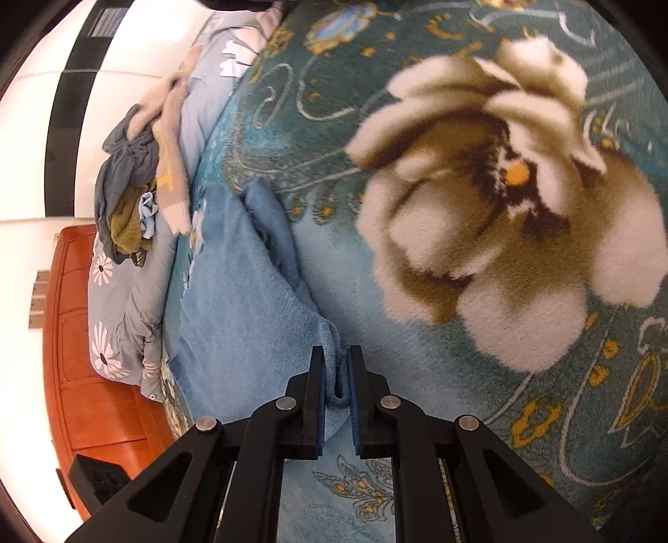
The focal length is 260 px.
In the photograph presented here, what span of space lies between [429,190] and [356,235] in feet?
0.148

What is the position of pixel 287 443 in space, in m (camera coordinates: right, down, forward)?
(-0.013, 0.046, 0.064)

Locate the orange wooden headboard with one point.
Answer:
(83,376)

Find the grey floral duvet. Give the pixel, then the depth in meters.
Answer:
(120, 309), 0.643 meters

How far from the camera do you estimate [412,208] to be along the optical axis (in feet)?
0.351

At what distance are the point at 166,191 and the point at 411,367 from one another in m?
0.418

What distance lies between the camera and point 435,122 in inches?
3.71

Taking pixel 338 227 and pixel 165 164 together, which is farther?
pixel 165 164

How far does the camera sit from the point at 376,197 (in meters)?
0.121

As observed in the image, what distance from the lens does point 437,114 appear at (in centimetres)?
9.3

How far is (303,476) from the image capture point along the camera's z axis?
0.174 metres

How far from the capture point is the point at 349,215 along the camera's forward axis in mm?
134

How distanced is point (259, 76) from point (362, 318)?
0.957 feet

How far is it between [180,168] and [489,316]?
1.340 ft

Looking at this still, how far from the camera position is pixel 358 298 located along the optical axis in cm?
13.1

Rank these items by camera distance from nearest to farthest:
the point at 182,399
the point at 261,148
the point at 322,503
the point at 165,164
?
the point at 322,503 < the point at 261,148 < the point at 165,164 < the point at 182,399

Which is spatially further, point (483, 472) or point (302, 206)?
point (302, 206)

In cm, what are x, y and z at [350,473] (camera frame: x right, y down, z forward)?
(1.2, 12.5, 13.9)

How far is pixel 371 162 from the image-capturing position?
12.2 cm
